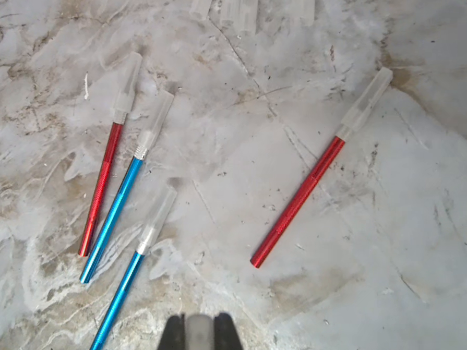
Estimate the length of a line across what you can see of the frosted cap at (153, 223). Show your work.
True size ≈ 4.7 cm
Edges: (141, 253), (170, 186)
Size in pixels = √((170 − 141)² + (253 − 186)²) = 73 px
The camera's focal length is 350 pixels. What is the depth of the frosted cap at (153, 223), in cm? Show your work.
Depth = focal length × true size ÷ size in pixels = 350 × 4.7 ÷ 73 = 22.5 cm
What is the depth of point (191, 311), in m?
0.24
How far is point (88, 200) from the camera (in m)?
0.26
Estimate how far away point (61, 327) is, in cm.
26.2
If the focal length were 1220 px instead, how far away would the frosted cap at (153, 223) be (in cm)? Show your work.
Depth = focal length × true size ÷ size in pixels = 1220 × 4.7 ÷ 73 = 78.5 cm
